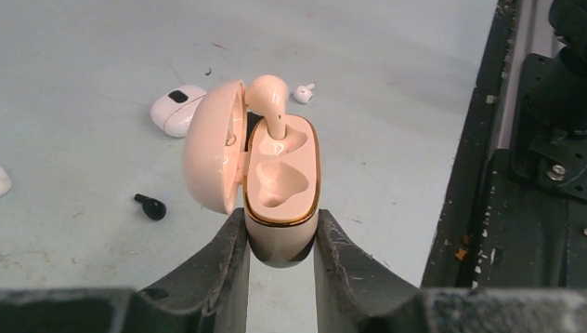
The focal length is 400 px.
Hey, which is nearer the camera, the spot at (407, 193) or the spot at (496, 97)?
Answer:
The spot at (407, 193).
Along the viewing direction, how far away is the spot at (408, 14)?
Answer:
~50.6cm.
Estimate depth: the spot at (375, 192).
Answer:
~32.5cm.
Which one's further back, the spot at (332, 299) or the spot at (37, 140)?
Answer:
The spot at (37, 140).
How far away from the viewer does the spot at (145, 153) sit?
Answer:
~33.2cm.
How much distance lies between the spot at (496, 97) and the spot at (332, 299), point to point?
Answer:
~41.2cm.
